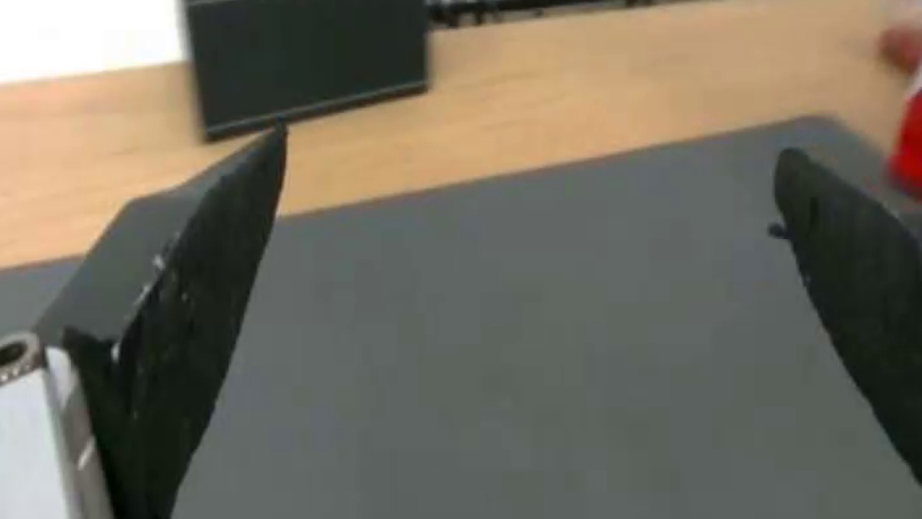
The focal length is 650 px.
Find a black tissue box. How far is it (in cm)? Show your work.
Pixel: (325, 36)
Edge pixels: (190, 42), (426, 5)
Span in pixels = √((426 − 190)² + (42 − 5)²) = 239 px
Physical span ≈ 17.6 cm
Depth = focal length × physical span ÷ span in pixels = 650 × 17.6 ÷ 239 = 47.9 cm
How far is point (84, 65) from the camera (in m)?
0.56
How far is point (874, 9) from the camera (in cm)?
73.2
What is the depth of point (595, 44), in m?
0.61
